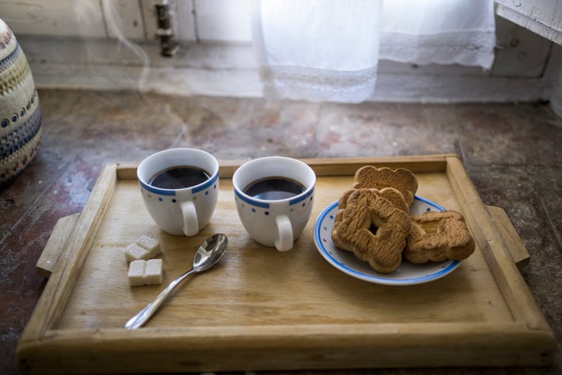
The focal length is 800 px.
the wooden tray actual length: 36.3 centimeters
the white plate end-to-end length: 11.1 centimeters
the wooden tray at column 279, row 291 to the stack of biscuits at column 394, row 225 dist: 10.3 centimeters
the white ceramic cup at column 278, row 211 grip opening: 6.1 centimeters
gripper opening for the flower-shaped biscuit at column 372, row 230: 6.4 centimeters
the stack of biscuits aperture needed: 11.1 centimeters
